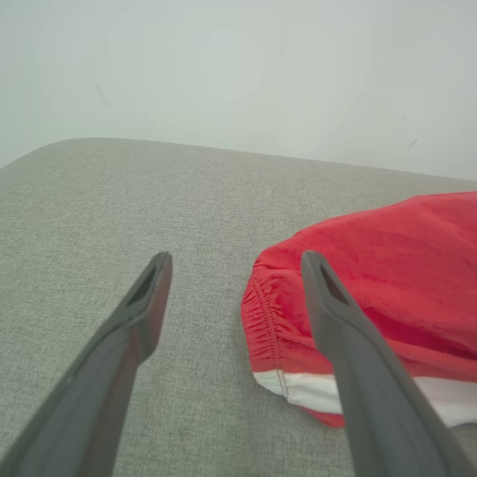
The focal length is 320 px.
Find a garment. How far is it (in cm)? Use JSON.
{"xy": [445, 279], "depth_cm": 16.6}
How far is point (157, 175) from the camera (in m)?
0.354
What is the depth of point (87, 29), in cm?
53.7
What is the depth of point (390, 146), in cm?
59.1
